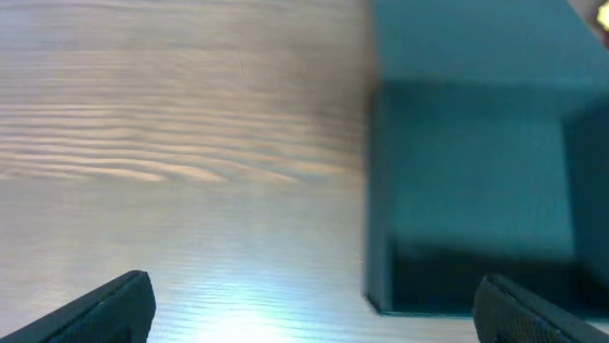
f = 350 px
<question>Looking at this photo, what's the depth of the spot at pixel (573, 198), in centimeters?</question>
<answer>32.2</answer>
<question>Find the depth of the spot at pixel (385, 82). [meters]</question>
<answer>0.278</answer>
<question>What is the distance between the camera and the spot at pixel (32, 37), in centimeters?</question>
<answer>38.5</answer>
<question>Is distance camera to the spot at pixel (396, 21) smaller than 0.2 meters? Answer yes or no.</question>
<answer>no</answer>
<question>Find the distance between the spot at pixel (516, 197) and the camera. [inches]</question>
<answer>13.1</answer>
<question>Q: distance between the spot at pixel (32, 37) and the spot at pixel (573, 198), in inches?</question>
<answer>22.9</answer>
